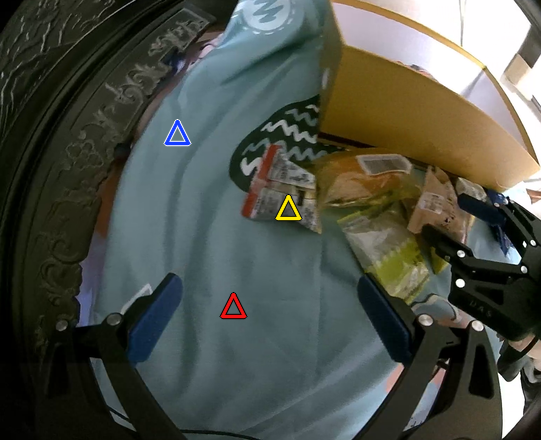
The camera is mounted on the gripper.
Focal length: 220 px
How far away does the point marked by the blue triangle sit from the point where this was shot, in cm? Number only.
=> 21
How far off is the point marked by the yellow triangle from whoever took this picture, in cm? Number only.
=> 17
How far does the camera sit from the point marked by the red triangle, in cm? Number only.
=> 17
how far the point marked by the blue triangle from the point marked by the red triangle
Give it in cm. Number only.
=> 19
